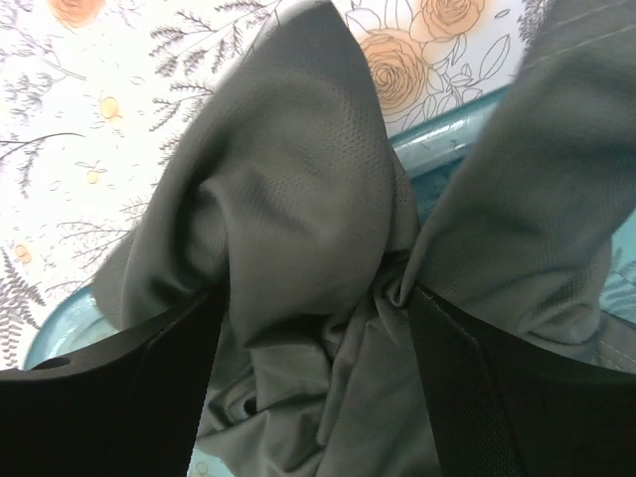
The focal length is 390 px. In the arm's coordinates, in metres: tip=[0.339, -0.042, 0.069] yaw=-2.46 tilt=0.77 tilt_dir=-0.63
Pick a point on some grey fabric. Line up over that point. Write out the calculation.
Grey fabric: at (283, 201)
Where the gripper would land: (314, 293)
Gap right in the image ≈ -0.004 m
Gap up in the image ≈ 0.034 m
Image right, in the arm's axes = (cos(yaw), sin(yaw)) = (cos(-2.46), sin(-2.46)) = (-0.777, -0.630)
Image up, in the arm's axes = (-sin(yaw), cos(yaw)) = (0.630, -0.777)
Move = gap right · image right + gap up · image up = -0.004 · (-0.777, -0.630) + 0.034 · (0.630, -0.777) = (0.025, -0.024) m
Goal = tip + move = (0.339, -0.042) + (0.025, -0.024) = (0.364, -0.066) m
Length of the move = √(0.025² + (-0.024)²) = 0.035 m
Lined up before moving (within 0.02 m)? 0.035 ≥ 0.02, so no
